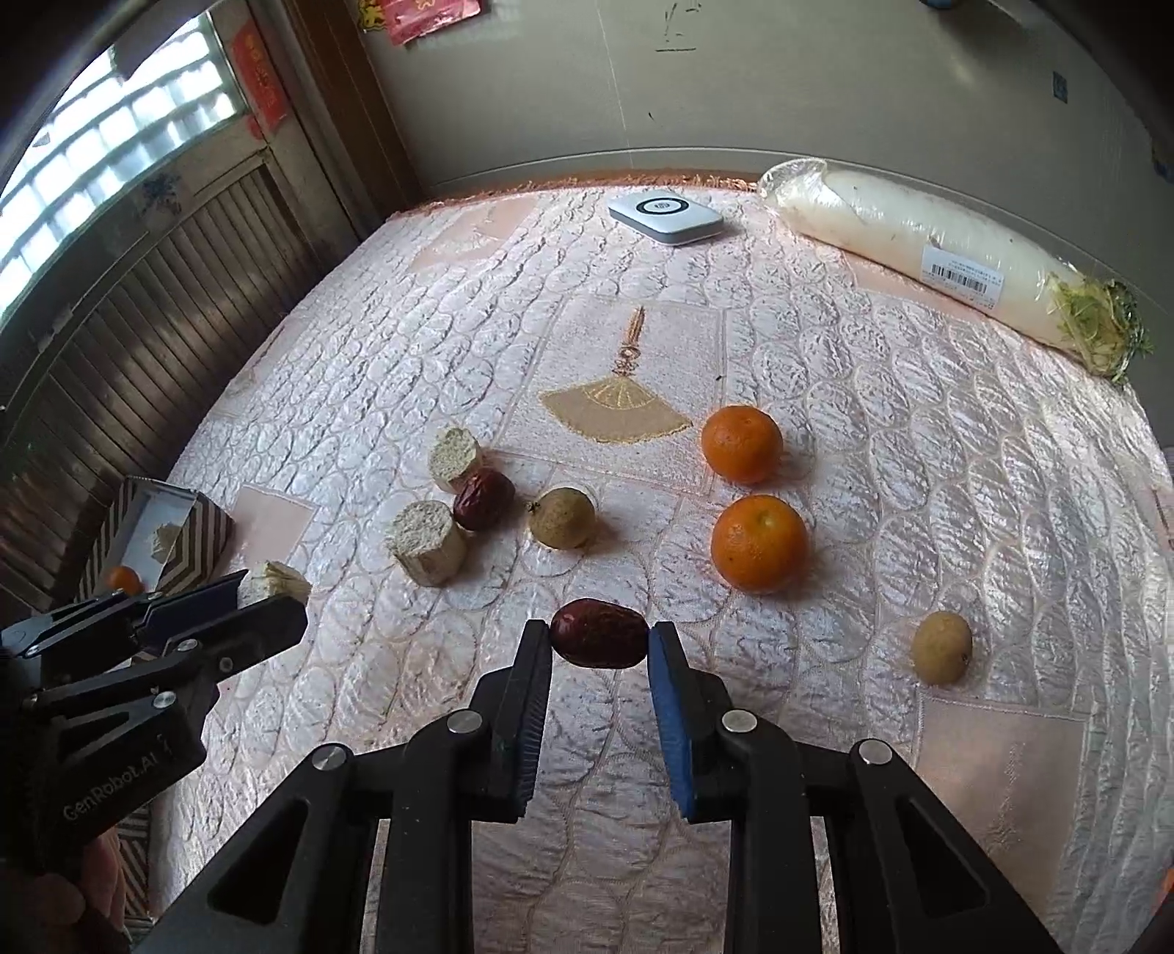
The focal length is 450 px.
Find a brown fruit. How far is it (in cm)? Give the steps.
Location: (596, 634)
Opposite edges: (597, 667), (600, 601)
Size in the image = sqrt((600 - 597)^2 + (667 - 601)^2) = 66 px
True size ≈ 1.9 cm
Depth = focal length * true size / size in the image = 450 * 1.9 / 66 = 13.0 cm
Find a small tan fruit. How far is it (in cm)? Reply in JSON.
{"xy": [943, 643], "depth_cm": 11.3}
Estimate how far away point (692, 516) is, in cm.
17.7
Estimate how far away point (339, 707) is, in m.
0.162
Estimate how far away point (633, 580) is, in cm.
16.8
